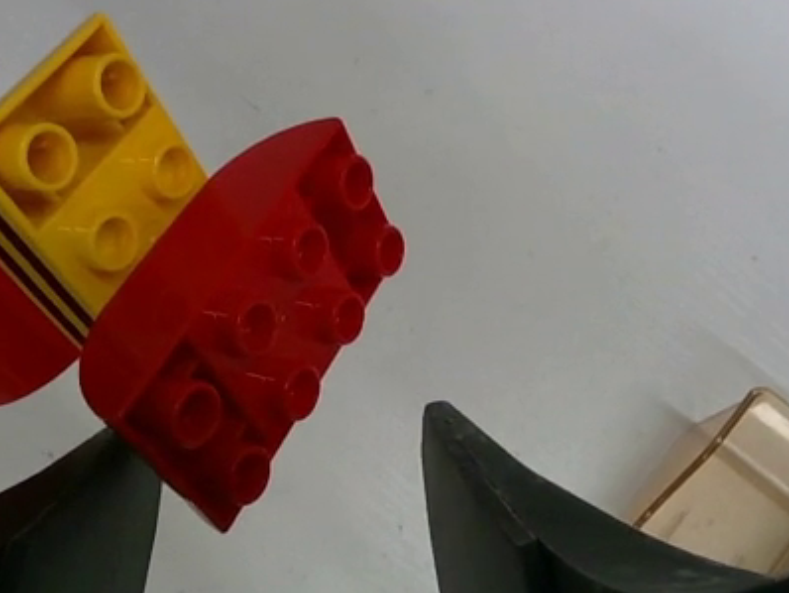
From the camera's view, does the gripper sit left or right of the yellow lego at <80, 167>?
right

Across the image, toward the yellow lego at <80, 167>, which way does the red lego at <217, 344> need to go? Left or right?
left

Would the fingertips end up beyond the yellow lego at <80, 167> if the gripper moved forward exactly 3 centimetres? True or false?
true

